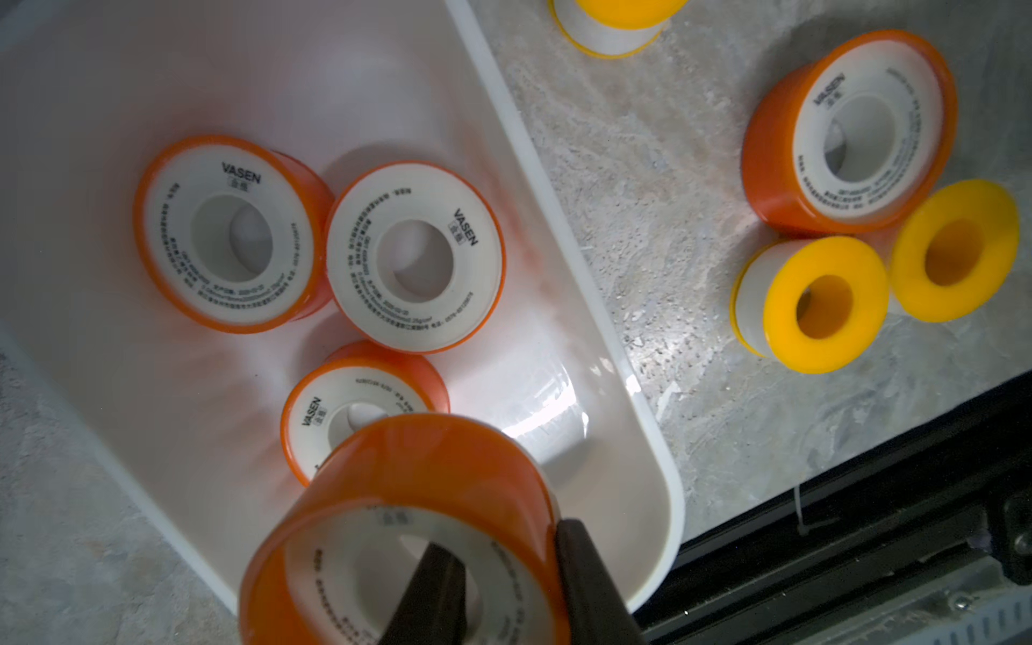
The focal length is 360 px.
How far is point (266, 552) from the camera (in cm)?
7.0
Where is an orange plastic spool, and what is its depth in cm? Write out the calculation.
Pixel: (216, 182)
Endpoints: (134, 233), (323, 235)
Span in pixels = √((323 - 134)² + (235 - 233)²) = 189 px
Actual span ≈ 7.2 cm
Depth = focal length × actual span / span in pixels = 360 × 7.2 / 189 = 13.7 cm
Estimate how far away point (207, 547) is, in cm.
13.2
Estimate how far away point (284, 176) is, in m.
0.14
